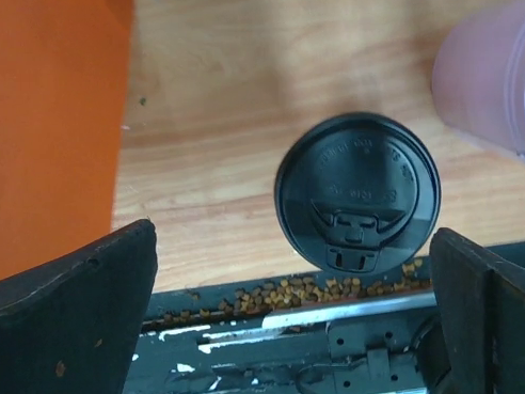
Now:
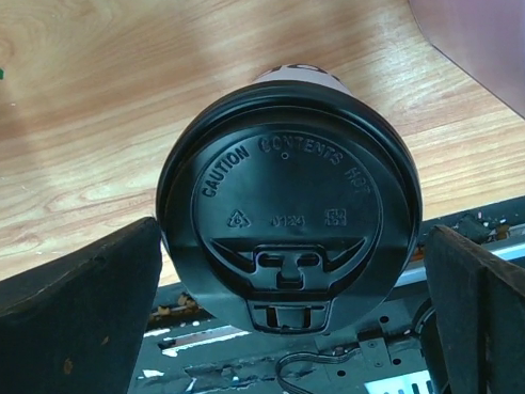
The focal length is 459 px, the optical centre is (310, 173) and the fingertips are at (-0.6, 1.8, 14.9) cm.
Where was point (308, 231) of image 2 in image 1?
[372, 202]
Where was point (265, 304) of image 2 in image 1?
[336, 249]
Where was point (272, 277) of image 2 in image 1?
[343, 232]
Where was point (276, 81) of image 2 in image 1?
[361, 112]
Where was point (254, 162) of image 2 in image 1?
[348, 152]
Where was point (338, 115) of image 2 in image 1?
[399, 134]
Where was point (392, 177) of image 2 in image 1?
[427, 174]
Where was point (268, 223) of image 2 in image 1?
[348, 194]
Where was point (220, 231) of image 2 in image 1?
[319, 196]
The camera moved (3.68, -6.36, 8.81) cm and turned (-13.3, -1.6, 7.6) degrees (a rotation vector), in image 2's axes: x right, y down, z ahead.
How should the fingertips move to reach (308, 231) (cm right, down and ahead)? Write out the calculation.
Match in image 1: (372, 202)
Lens distortion: small
With the camera's turn undone = (372, 202) rotated by (13.3, 1.6, -7.6) degrees = (382, 85)
Shift in y = 85 - 231 = -146 px
Pixels from centre = 85 - 173 = -88 px
Depth = (focal length · move down - pixels from centre · move ahead) / shift = (459 · (-6.36) - (-88) · 8.81) / (-146) = (-2919.24 - (-775.28)) / (-146) = -2143.96 / (-146) = 14.7 cm
Right of the camera = (x - centre x) · depth / focal length = (308 - 310) · 14.7 / 459 = -0.1 cm
Down from the camera = (y - centre y) · depth / focal length = (231 - 173) · 14.7 / 459 = 1.9 cm
Offset = (right, down, depth) - fingertips = (-0.1, 1.9, 14.7) - (-0.6, 1.8, 14.9) = (0.5, 0.1, -0.2) cm
Would the fingertips close on that exact spot? yes
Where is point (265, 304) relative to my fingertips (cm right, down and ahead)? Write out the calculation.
Match in image 1: (336, 249)
Lens distortion: small
With the camera's turn undone = (336, 249) rotated by (13.3, 1.6, -7.6) degrees = (351, 137)
Shift in y = 137 - 304 = -167 px
Pixels from centre = 137 - 173 = -36 px
Depth = (focal length · move down - pixels from centre · move ahead) / shift = (459 · (-6.36) - (-36) · 8.81) / (-167) = (-2919.24 - (-317.16)) / (-167) = -2602.08 / (-167) = 15.6 cm
Right of the camera = (x - centre x) · depth / focal length = (265 - 310) · 15.6 / 459 = -1.5 cm
Down from the camera = (y - centre y) · depth / focal length = (304 - 173) · 15.6 / 459 = 4.5 cm
Offset = (right, down, depth) - fingertips = (-1.5, 4.5, 15.6) - (-0.6, 1.8, 14.9) = (-0.9, 2.7, 0.7) cm
Would the fingertips close on that exact spot? no
